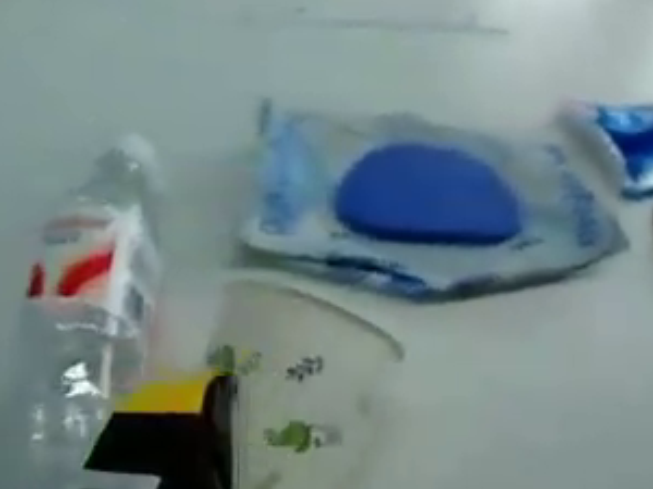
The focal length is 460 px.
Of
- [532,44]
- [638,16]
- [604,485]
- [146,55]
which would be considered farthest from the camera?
[638,16]

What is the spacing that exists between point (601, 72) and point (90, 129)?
1.634 feet

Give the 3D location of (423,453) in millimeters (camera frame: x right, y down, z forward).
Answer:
(36, 90, 181)

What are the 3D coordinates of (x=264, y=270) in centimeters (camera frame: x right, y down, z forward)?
(-3.2, 1.4, 23.9)

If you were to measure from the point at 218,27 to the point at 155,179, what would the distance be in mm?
227

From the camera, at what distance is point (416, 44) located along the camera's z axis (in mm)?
407

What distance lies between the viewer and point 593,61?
16.86 inches

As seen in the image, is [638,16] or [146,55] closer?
[146,55]

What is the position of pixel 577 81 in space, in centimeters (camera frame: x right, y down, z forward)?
(24.8, -16.3, 39.3)

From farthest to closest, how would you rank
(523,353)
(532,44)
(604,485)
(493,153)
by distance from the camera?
(532,44) → (493,153) → (523,353) → (604,485)

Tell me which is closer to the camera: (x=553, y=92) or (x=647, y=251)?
(x=647, y=251)

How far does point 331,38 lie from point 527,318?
309 millimetres

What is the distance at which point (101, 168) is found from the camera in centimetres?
22.4

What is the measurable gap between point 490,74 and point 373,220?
0.228m

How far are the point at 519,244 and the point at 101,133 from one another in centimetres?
28.9

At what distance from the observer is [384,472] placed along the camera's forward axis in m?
0.177

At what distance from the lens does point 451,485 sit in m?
0.172

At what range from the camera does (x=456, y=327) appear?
221 millimetres

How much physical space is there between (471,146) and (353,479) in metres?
0.218

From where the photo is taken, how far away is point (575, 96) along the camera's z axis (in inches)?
14.58

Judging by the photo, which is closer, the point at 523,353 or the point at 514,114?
the point at 523,353

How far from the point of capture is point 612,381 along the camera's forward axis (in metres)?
0.197

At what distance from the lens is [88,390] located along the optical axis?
0.498 ft
